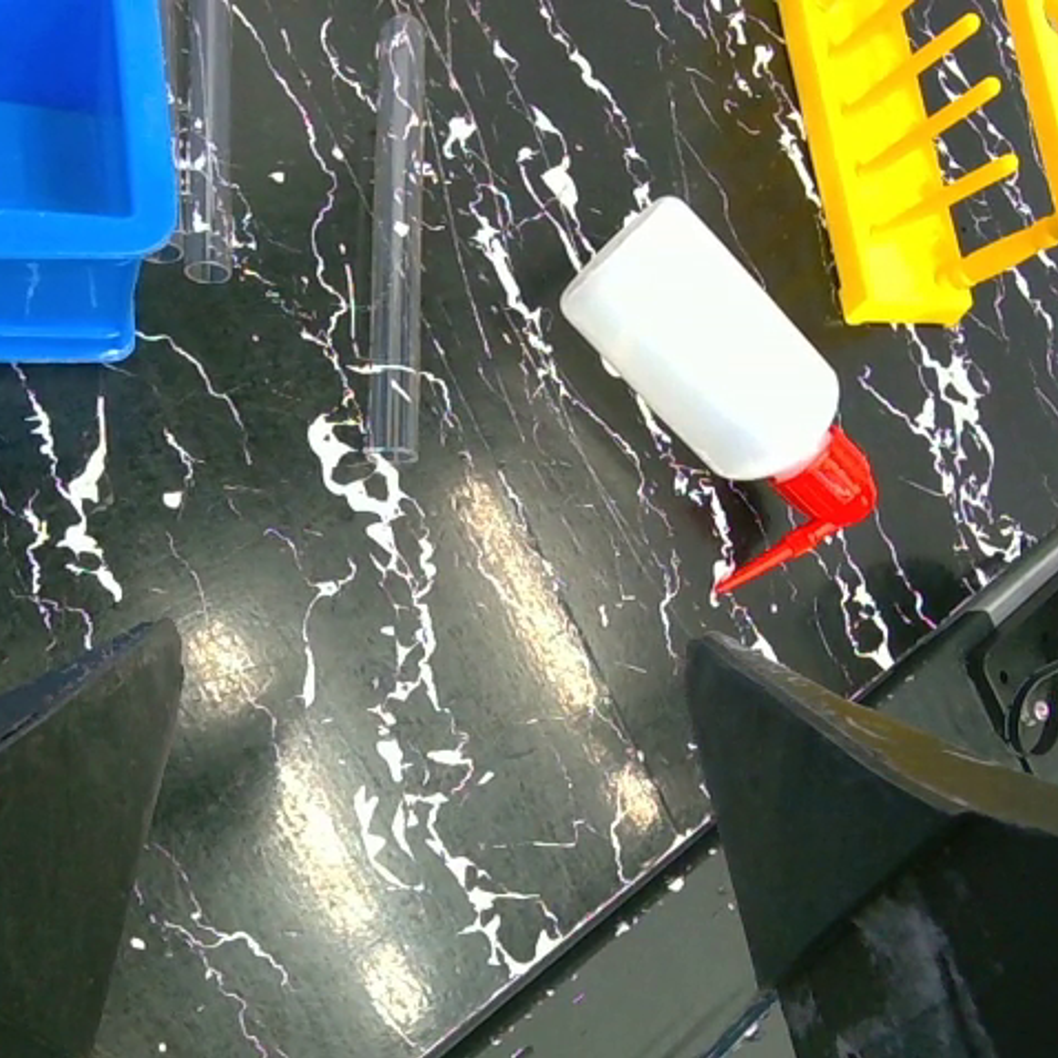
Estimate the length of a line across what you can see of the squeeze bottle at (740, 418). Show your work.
Actual span ≈ 14.9 cm
Opposite edges: (632, 221), (811, 547)
Apparent span = √((811 − 632)² + (547 − 221)²) = 372 px
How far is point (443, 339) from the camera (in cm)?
32.6
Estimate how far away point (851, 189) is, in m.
0.417
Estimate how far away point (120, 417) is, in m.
0.274
